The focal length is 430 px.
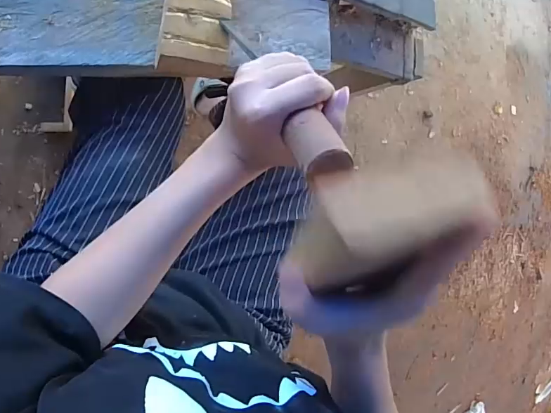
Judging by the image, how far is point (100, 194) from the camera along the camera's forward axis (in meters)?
0.451

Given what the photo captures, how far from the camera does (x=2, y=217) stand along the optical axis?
951mm

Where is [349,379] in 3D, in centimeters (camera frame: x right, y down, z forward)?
(6.0, 12.7, 30.4)

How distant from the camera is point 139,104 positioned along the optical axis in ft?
1.581

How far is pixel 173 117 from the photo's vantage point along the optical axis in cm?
51.0

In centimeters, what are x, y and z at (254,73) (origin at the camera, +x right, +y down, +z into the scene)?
(-1.2, -8.7, 27.4)

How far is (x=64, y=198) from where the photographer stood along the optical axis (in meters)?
0.450

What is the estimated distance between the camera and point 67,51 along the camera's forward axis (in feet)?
1.335

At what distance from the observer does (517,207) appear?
69.38 inches

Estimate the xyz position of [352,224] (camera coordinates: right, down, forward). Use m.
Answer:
(0.029, 0.006, 0.161)

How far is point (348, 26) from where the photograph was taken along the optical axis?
605mm

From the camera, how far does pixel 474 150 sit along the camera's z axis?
1585 mm
